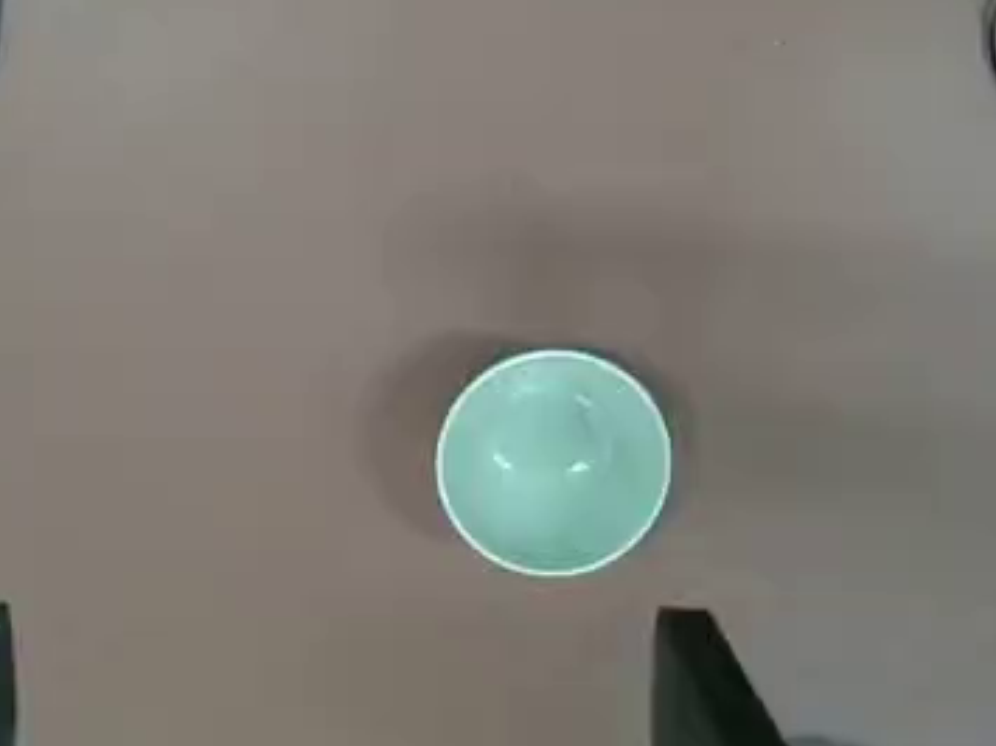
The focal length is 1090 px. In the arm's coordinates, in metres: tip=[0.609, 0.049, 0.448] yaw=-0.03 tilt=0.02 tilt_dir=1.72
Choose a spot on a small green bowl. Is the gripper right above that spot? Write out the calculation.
Small green bowl: at (551, 447)
Where the gripper would land: (399, 280)
Offset right in the image ~ 0.083 m
Offset up in the image ~ -0.091 m
Image right, in the arm's axes = (cos(yaw), sin(yaw)) = (cos(-0.03), sin(-0.03)) = (1.000, -0.030)
Image up, in the arm's axes = (-sin(yaw), cos(yaw)) = (0.030, 1.000)
Move = offset right * image right + offset up * image up = 0.083 * (1.000, -0.030) + (-0.091) * (0.030, 1.000) = (0.080, -0.093) m
New position = tip + move = (0.609, 0.049) + (0.080, -0.093) = (0.689, -0.044) m
Distance to move = sqrt(0.080**2 + (-0.093)**2) = 0.123 m
Lined up (within 0.02 m)? 0.123 >= 0.02, so no
